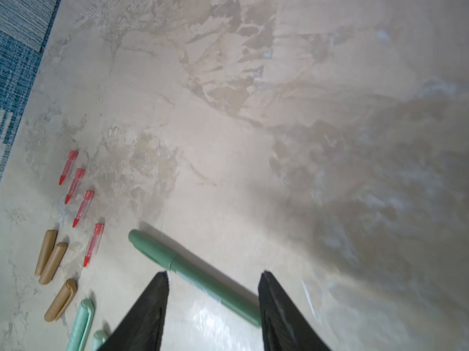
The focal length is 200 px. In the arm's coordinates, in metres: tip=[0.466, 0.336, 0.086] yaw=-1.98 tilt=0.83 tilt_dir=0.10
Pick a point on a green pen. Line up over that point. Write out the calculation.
Green pen: at (155, 250)
Spot straight below the gripper: (250, 262)
Gap right in the image ≈ -0.084 m
Gap up in the image ≈ 0.006 m
Image right, in the arm's axes = (cos(yaw), sin(yaw)) = (cos(-1.98), sin(-1.98)) = (-0.398, -0.917)
Image up, in the arm's axes = (-sin(yaw), cos(yaw)) = (0.917, -0.398)
Move = gap right × image right + gap up × image up = -0.084 × (-0.398, -0.917) + 0.006 × (0.917, -0.398) = (0.039, 0.075) m
Target = tip + move = (0.466, 0.336) + (0.039, 0.075) = (0.505, 0.411) m
Distance to move = √(0.039² + 0.075²) = 0.085 m
Lined up before moving (within 0.02 m)? 0.085 ≥ 0.02, so no
